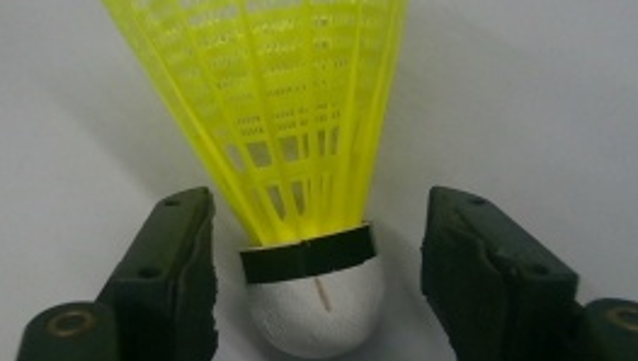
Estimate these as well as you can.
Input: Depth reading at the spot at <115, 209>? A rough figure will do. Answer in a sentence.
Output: From the viewpoint of this photo, the spot at <115, 209> is 12 cm away.
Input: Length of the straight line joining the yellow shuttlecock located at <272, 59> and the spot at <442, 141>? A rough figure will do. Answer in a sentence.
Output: The distance separating the yellow shuttlecock located at <272, 59> and the spot at <442, 141> is roughly 6 cm.
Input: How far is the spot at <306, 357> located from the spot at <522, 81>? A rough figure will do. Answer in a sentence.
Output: A string stretched from the spot at <306, 357> to the spot at <522, 81> would measure 9 cm.
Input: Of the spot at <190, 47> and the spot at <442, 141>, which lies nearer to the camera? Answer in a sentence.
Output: Between the spot at <190, 47> and the spot at <442, 141>, the one closer to the camera is the spot at <190, 47>.
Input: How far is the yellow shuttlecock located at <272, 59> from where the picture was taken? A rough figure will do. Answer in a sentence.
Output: Seen from the camera, the yellow shuttlecock located at <272, 59> lies at a depth of 9 cm.
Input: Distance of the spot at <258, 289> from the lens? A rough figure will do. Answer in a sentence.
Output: The distance between the lens and the spot at <258, 289> is 9 cm.
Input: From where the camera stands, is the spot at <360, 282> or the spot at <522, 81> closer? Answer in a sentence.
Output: Between the spot at <522, 81> and the spot at <360, 282>, the nearer to the camera turns out to be the spot at <360, 282>.
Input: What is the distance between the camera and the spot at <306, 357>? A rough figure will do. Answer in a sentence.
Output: The spot at <306, 357> appears at a camera distance of 9 cm.
